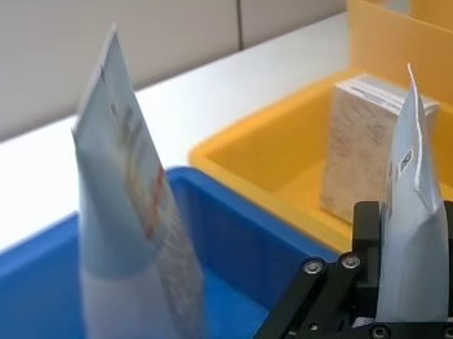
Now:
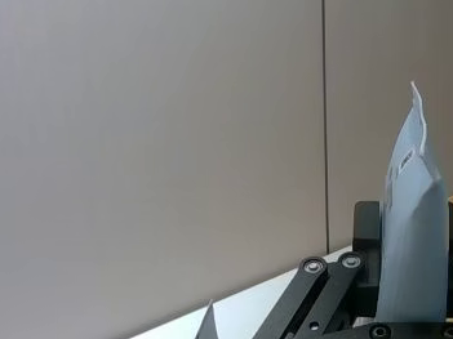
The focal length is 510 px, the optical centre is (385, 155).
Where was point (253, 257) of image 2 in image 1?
[145, 46]
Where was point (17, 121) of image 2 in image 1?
out of view
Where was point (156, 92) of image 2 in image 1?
out of view
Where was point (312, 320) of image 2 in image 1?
on the gripper
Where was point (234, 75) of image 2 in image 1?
out of view
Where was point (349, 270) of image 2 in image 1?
on the gripper
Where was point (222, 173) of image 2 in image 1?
out of view
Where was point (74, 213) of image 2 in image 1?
out of view
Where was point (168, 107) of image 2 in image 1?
out of view
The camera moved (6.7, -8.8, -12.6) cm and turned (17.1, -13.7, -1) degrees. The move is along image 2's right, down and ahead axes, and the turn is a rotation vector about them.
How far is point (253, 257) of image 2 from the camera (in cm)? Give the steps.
Match in image 1: (145, 46)
Lens distortion: small
Corrected for the turn = (145, 46) rotated by (-17.1, 13.7, 1) degrees = (285, 200)
Parallax in y = 200 - 257 = -57 px
Pixels from centre = 200 - 155 = 45 px
Depth = (focal length × move down - pixels from centre × move ahead) / parallax = (510 × (-8.8) - 45 × (-12.6)) / (-57) = (-4488 - (-567)) / (-57) = -3921 / (-57) = 68.8 cm
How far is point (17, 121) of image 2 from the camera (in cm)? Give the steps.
Match in image 1: out of view, so can't triangulate
Estimated depth ≈ 43.8 cm
